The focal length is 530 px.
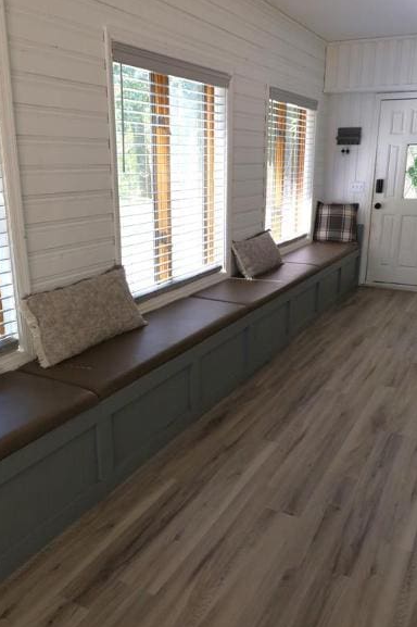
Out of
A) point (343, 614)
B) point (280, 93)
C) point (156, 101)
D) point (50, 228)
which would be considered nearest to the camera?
point (343, 614)

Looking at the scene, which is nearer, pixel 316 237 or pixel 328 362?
pixel 328 362

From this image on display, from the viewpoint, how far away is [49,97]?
2.42 meters

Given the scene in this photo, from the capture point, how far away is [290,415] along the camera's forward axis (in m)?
3.14

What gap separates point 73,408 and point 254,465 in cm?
105

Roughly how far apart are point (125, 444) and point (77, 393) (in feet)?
1.52

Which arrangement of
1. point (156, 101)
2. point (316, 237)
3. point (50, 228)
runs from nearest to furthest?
point (50, 228), point (156, 101), point (316, 237)

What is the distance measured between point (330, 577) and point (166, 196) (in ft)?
7.93

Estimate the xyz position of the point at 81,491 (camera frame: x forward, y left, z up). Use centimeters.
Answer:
(219, 53, -75)

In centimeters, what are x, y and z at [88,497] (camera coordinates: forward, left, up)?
(223, 51, -79)

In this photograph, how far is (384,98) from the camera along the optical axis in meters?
5.80

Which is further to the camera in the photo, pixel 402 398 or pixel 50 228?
pixel 402 398

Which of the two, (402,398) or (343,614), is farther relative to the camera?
(402,398)

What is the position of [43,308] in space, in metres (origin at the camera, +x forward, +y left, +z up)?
(2.40, 0.75, 0.02)

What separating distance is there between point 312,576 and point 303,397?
1.54 meters

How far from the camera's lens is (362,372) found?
3.77m

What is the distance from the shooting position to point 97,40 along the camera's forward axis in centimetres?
263

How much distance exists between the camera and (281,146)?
5151mm

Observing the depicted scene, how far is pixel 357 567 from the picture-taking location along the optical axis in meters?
1.97

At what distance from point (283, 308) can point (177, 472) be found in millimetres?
1914

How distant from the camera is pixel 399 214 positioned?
236 inches

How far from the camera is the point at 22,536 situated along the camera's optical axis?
193cm

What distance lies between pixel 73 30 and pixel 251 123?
2.07 m
